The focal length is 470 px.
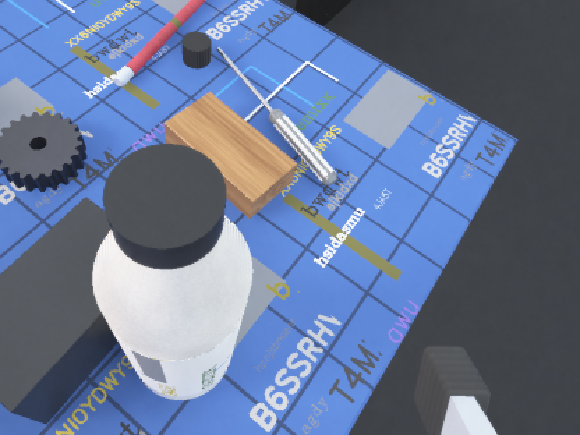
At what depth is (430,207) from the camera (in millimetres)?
327

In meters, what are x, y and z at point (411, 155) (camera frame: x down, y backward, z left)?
(-0.045, -0.346, -0.087)

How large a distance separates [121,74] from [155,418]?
0.748 feet

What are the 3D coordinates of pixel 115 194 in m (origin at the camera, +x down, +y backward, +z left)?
(-0.006, -0.111, 0.042)

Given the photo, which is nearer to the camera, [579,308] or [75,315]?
[75,315]

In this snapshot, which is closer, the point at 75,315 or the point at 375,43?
the point at 75,315

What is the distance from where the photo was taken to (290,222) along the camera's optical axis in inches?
11.93

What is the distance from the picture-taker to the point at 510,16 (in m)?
1.979

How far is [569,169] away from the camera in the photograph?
1.618m

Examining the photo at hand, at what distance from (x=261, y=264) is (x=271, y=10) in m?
0.235

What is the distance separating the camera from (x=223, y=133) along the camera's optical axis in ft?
0.982

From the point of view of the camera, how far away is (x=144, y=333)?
140mm

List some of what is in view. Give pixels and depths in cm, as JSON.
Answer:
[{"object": "screwdriver", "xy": [292, 134], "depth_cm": 32.3}, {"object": "pen", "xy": [163, 35], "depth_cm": 35.2}, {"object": "gear", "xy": [45, 162], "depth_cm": 27.5}, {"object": "bottle", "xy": [181, 303], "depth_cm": 13.3}, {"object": "block", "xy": [233, 152], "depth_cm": 29.4}, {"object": "cap", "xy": [195, 49], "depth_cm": 33.7}]

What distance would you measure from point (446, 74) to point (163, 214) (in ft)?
5.972

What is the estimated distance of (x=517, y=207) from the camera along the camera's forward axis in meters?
1.508

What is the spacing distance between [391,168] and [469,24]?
1.855 meters

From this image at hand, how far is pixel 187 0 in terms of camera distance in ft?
1.269
